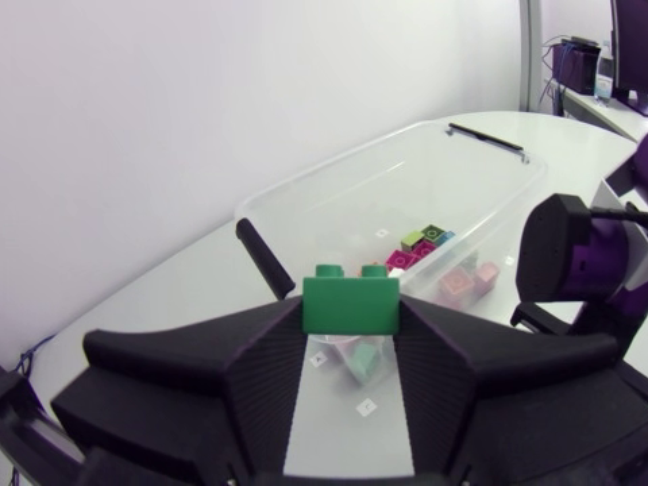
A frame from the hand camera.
Along the viewing direction, how far away is the surface at column 209, row 78? Use centimeters. Format: JSON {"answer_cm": 47.2}
What distance is the surface at column 397, row 212 from the camera at? Use centimeters. Format: JSON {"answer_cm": 40.2}
What's the camera-distance offset of the surface at column 181, row 301 beyond the surface at column 330, row 247? Use centimeters. Format: JSON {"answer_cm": 9.6}
Give the depth of the surface at column 191, row 313 relative to the camera. Use centimeters. Format: JSON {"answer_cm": 44.2}
